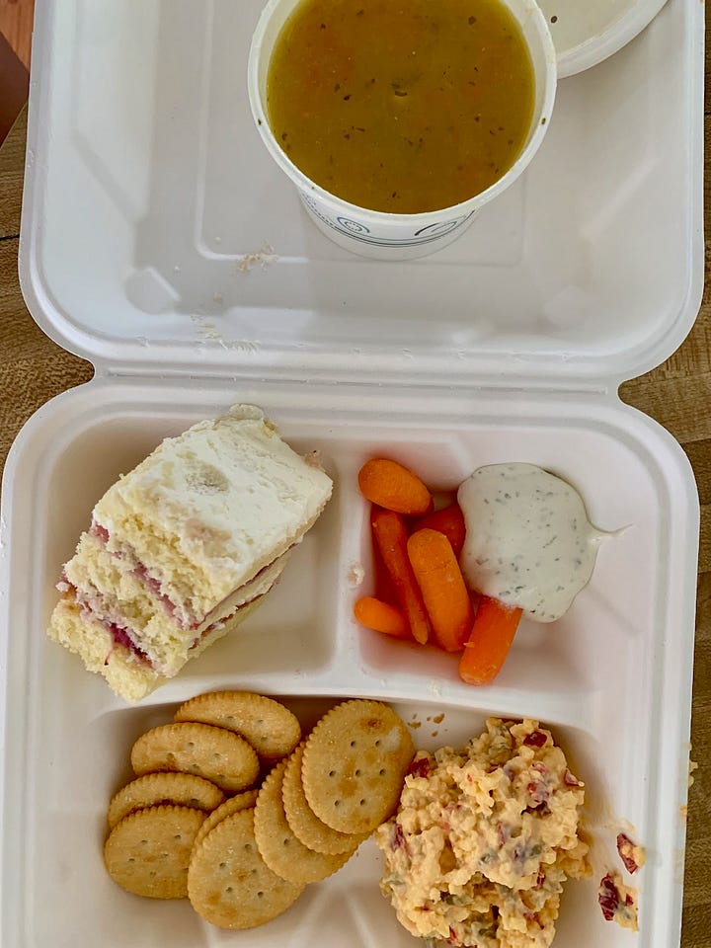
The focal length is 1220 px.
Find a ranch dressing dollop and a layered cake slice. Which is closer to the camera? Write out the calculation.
Ranch dressing dollop: at (526, 538), depth ≈ 41.7 cm
Layered cake slice: at (185, 550), depth ≈ 37.3 cm
Depths: 37.3 < 41.7
Answer: layered cake slice
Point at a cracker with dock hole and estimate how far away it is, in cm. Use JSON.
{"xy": [356, 765], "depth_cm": 41.7}
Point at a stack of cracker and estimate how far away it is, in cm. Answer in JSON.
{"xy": [246, 816], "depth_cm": 41.5}
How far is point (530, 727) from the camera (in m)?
0.415
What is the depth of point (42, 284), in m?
0.385
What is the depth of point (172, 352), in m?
0.389
